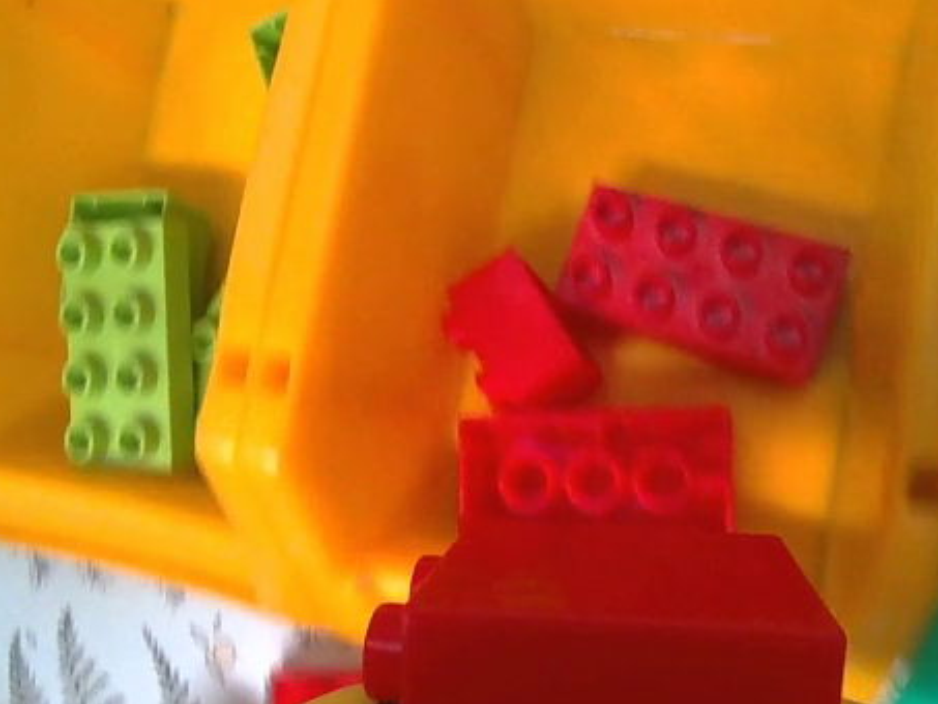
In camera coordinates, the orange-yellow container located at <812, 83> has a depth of 207mm.
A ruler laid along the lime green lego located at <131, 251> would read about 75mm.
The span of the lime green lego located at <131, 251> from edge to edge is 33mm.
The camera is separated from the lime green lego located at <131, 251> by 205mm.
